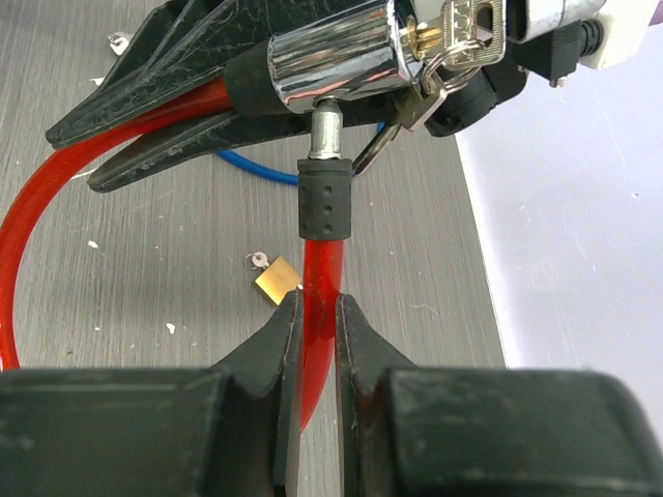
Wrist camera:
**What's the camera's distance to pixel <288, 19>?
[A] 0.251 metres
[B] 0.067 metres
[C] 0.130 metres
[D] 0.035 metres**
C

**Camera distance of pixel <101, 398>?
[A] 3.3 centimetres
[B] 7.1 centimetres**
A

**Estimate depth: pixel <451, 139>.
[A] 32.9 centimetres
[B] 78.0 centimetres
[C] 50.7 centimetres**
B

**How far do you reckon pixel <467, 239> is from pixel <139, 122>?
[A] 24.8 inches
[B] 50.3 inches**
A

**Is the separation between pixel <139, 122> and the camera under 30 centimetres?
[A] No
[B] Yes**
B

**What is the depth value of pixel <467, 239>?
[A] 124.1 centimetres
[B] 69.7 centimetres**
B

